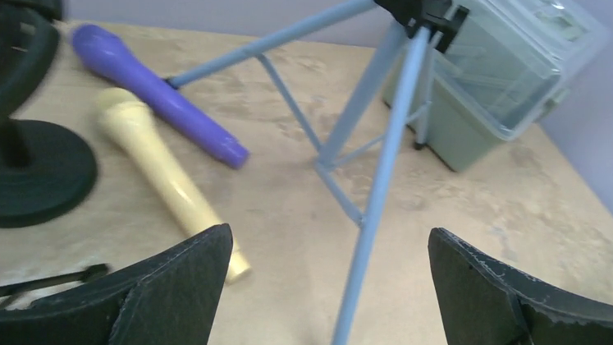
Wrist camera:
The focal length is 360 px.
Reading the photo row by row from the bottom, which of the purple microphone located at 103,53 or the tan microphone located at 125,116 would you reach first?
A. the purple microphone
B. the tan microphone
B. the tan microphone
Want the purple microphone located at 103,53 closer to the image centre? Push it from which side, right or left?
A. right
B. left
B. left
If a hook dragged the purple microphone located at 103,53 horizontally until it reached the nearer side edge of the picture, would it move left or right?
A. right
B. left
B. left
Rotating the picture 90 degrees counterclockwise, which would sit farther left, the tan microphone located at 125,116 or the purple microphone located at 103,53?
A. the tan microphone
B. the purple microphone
B. the purple microphone
